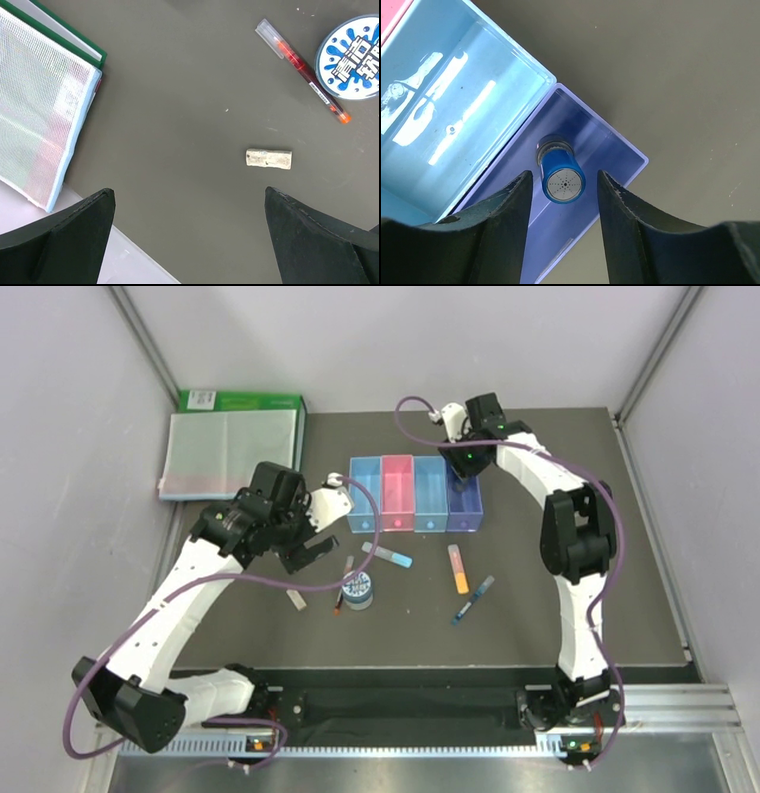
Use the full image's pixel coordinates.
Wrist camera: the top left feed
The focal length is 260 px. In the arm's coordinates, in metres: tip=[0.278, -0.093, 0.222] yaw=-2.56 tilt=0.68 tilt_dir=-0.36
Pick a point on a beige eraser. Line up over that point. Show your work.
Beige eraser: pixel (270, 160)
Where the gripper would land: (261, 125)
Offset right in the picture: about 0.015 m
Offset up in the picture: about -0.040 m
Picture right, in the arm's axes = (cos(yaw), sin(yaw)) = (cos(-2.56), sin(-2.56)) = (-0.836, -0.549)
Picture up, in the arm's axes = (-sin(yaw), cos(yaw)) = (0.549, -0.836)
Move = offset right * picture right + offset up * picture up = 0.015 * (-0.836, -0.549) + (-0.040) * (0.549, -0.836) = (-0.035, 0.025) m
New position = tip + move = (0.278, -0.093) + (-0.035, 0.025) = (0.243, -0.068) m
Distance to move = sqrt((-0.035)^2 + 0.025^2) = 0.043 m
Lined up already (within 0.02 m)? 0.043 >= 0.02, so no
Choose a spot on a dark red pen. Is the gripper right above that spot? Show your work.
Dark red pen: pixel (302, 66)
Where the gripper would land: (261, 125)
Offset right in the picture: about 0.039 m
Offset up in the picture: about 0.069 m
Picture right, in the arm's axes = (cos(yaw), sin(yaw)) = (cos(-2.56), sin(-2.56)) = (-0.836, -0.549)
Picture up, in the arm's axes = (-sin(yaw), cos(yaw)) = (0.549, -0.836)
Move = offset right * picture right + offset up * picture up = 0.039 * (-0.836, -0.549) + 0.069 * (0.549, -0.836) = (0.005, -0.079) m
New position = tip + move = (0.278, -0.093) + (0.005, -0.079) = (0.283, -0.172) m
Distance to move = sqrt(0.005^2 + (-0.079)^2) = 0.079 m
Lined up (within 0.02 m)? 0.079 >= 0.02, so no
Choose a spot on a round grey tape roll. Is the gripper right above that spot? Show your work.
Round grey tape roll: pixel (361, 57)
Where the gripper would land: (261, 125)
Offset right in the picture: about 0.085 m
Offset up in the picture: about 0.075 m
Picture right, in the arm's axes = (cos(yaw), sin(yaw)) = (cos(-2.56), sin(-2.56)) = (-0.836, -0.549)
Picture up, in the arm's axes = (-sin(yaw), cos(yaw)) = (0.549, -0.836)
Move = offset right * picture right + offset up * picture up = 0.085 * (-0.836, -0.549) + 0.075 * (0.549, -0.836) = (-0.030, -0.109) m
New position = tip + move = (0.278, -0.093) + (-0.030, -0.109) = (0.248, -0.202) m
Distance to move = sqrt((-0.030)^2 + (-0.109)^2) = 0.113 m
Lined up (within 0.02 m)? 0.113 >= 0.02, so no
